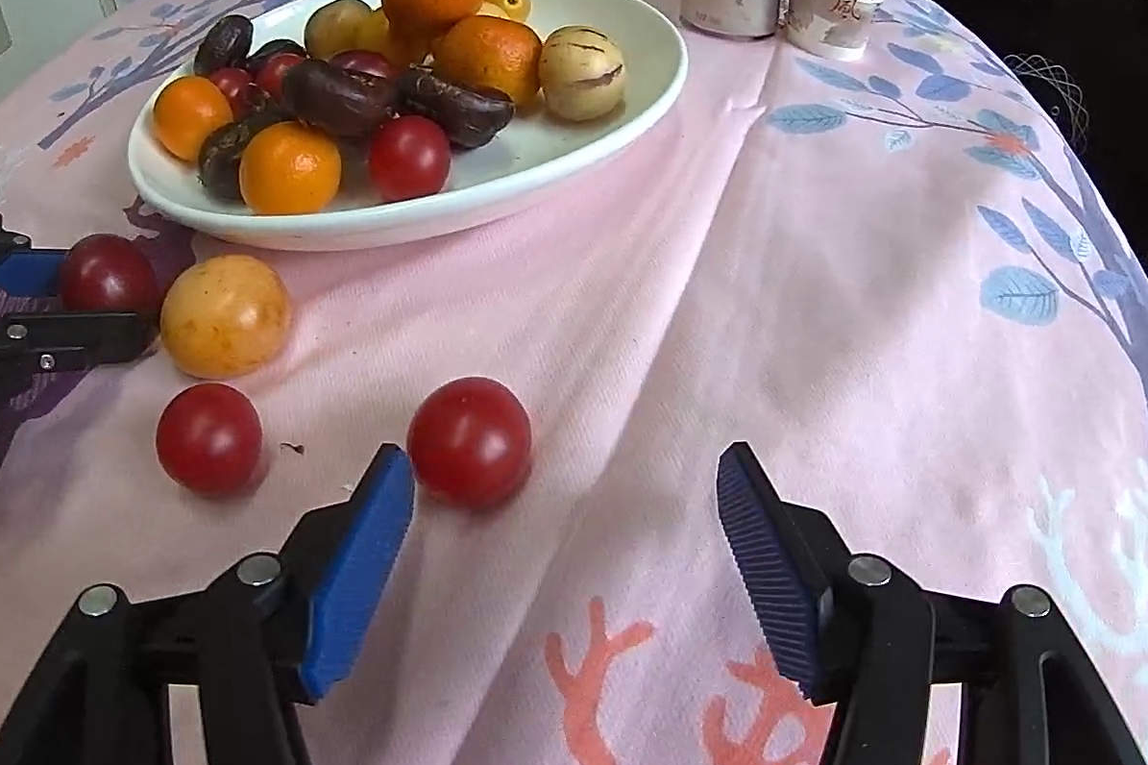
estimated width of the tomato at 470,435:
3 centimetres
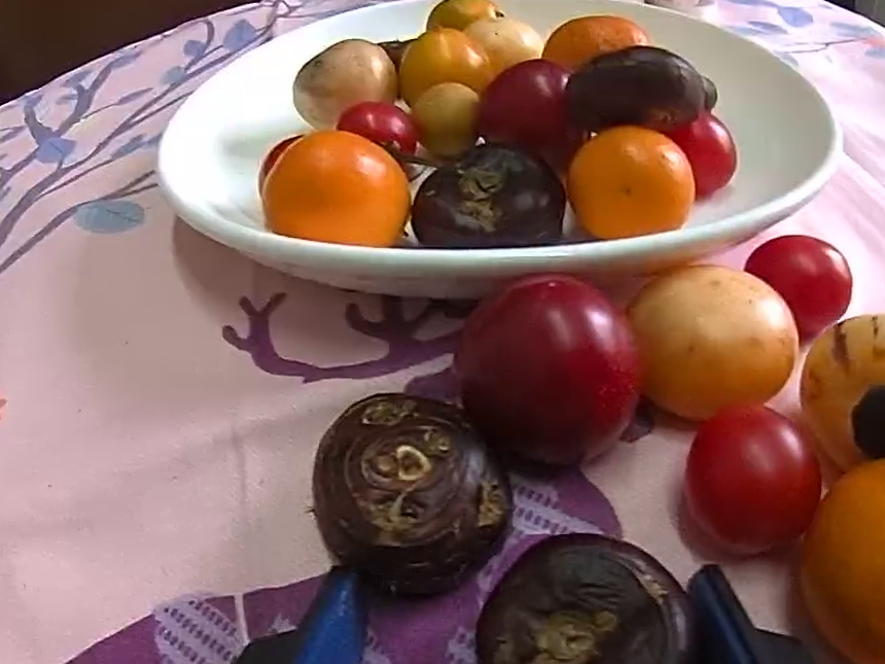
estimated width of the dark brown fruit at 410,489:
4 centimetres
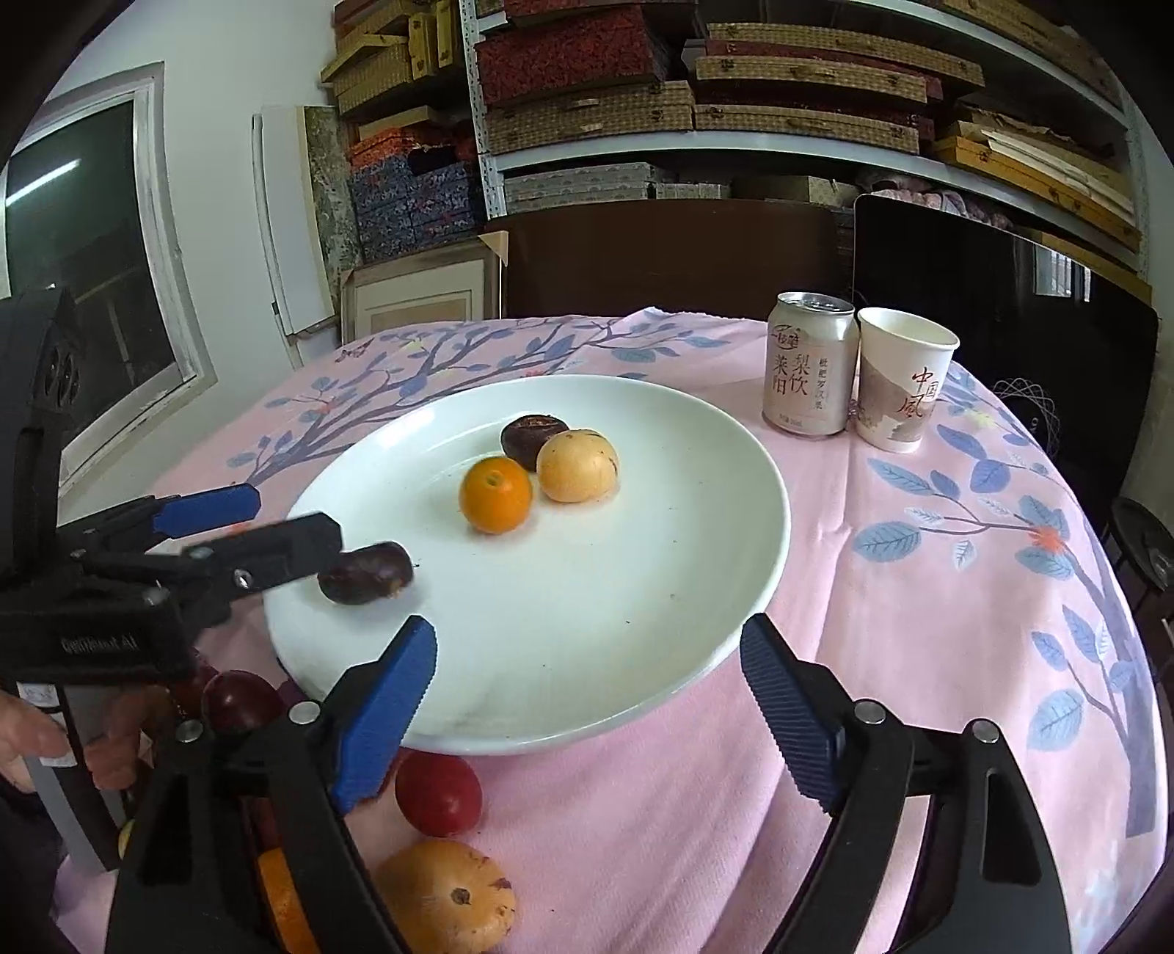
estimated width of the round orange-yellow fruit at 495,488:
4 centimetres
